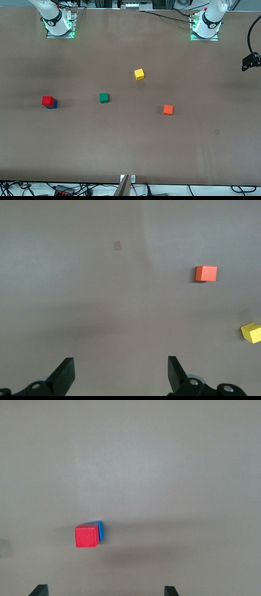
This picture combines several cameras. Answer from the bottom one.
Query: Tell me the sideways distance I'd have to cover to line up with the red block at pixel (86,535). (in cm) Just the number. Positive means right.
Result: -6.8
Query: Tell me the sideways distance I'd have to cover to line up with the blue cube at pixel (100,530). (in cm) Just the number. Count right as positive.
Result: -4.0
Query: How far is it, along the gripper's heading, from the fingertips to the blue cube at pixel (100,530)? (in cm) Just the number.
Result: 36.5
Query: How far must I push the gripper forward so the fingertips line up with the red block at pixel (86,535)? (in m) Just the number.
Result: 0.303
